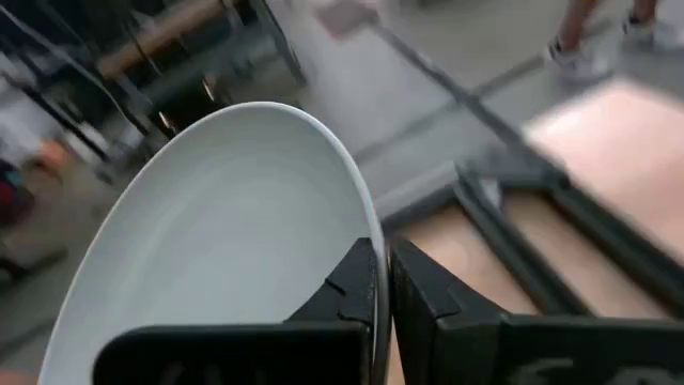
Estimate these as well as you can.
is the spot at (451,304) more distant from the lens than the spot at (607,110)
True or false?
false
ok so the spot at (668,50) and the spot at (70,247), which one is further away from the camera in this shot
the spot at (70,247)
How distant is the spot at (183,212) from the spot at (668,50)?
roughly 71.5 inches
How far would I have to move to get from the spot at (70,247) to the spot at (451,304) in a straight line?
roughly 125.1 inches
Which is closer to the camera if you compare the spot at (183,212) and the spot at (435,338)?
the spot at (435,338)
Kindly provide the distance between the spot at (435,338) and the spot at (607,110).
roughly 14.1 inches
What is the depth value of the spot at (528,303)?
roughly 9.3 inches
